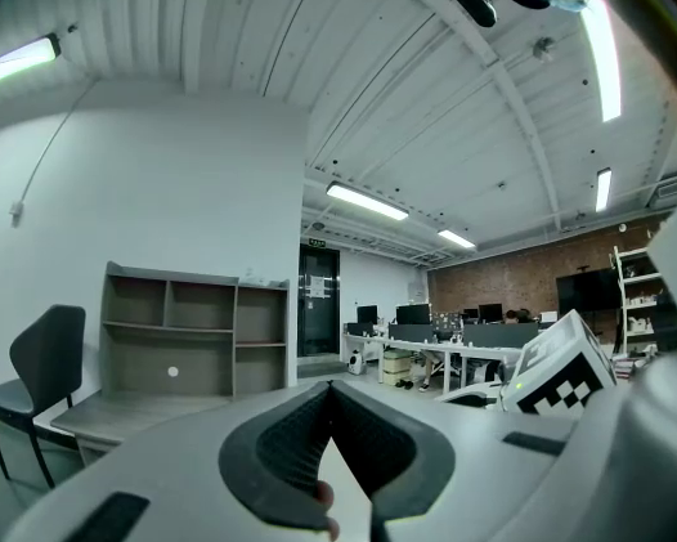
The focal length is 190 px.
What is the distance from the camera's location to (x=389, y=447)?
54mm

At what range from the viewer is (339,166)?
2243 mm

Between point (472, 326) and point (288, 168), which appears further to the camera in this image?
point (472, 326)

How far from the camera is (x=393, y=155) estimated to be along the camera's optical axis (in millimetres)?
2047

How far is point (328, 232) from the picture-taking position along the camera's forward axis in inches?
155.15

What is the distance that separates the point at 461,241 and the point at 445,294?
2.020 meters

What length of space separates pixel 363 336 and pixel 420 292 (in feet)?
8.794

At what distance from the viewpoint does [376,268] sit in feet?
15.465

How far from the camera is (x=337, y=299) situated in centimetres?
412.0

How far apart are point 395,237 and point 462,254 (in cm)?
226.4

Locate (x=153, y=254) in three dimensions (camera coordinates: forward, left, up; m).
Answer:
(0.739, 0.915, 0.103)

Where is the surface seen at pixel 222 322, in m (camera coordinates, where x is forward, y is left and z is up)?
(0.859, 0.585, -0.254)

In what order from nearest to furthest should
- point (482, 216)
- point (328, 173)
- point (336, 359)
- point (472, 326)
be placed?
1. point (472, 326)
2. point (328, 173)
3. point (482, 216)
4. point (336, 359)

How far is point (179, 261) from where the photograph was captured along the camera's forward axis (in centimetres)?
80.2

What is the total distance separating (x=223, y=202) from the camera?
0.971m

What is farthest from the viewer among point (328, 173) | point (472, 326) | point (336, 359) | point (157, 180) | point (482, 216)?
point (336, 359)

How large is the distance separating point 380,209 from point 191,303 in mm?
2180

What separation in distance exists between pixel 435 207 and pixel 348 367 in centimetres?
332.9

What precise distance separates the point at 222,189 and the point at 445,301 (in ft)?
17.911

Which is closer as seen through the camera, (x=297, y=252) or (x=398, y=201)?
(x=297, y=252)

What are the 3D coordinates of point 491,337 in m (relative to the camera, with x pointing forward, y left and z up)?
(1.683, -1.598, -0.663)

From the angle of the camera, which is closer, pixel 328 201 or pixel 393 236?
pixel 328 201

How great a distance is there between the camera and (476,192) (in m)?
2.534
